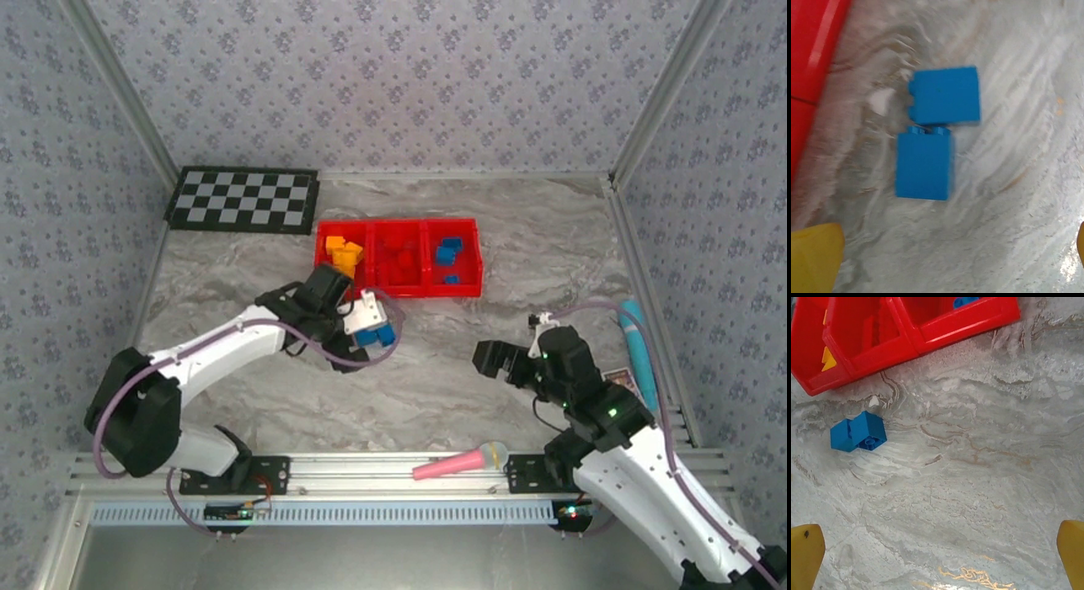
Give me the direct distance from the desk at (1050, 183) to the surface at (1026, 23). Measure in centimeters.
Best guess: 11.0 centimetres.
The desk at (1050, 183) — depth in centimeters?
The camera is 15.5 centimetres from the desk at (1050, 183).
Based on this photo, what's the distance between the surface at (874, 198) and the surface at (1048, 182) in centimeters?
~12.5 centimetres
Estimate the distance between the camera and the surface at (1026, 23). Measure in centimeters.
Looks like 16.0 centimetres.
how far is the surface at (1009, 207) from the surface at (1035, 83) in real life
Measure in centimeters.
Roughly 8.7 centimetres.
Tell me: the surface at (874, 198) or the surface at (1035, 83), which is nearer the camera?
The surface at (1035, 83), it seems.
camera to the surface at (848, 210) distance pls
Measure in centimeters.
Around 18.6 centimetres.
